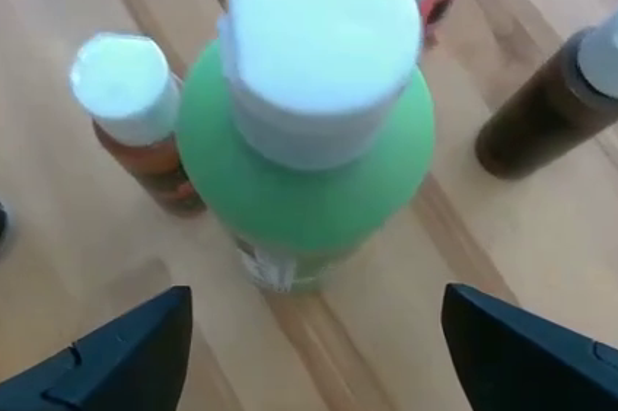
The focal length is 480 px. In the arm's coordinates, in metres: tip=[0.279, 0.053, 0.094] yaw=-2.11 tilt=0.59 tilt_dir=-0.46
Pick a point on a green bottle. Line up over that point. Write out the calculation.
Green bottle: at (305, 123)
Going straight down, the gripper lands at: (320, 321)
Offset right in the picture ≈ -0.005 m
Offset up in the picture ≈ 0.020 m
Picture right, in the arm's axes = (cos(yaw), sin(yaw)) = (cos(-2.11), sin(-2.11)) = (-0.513, -0.858)
Picture up, in the arm's axes = (-sin(yaw), cos(yaw)) = (0.858, -0.513)
Move = offset right × picture right + offset up × picture up = -0.005 × (-0.513, -0.858) + 0.020 × (0.858, -0.513) = (0.020, -0.006) m
New position = tip + move = (0.279, 0.053) + (0.020, -0.006) = (0.299, 0.047) m
Distance to move = √(0.020² + (-0.006)²) = 0.021 m
Lined up already (within 0.02 m)? 0.021 ≥ 0.02, so no
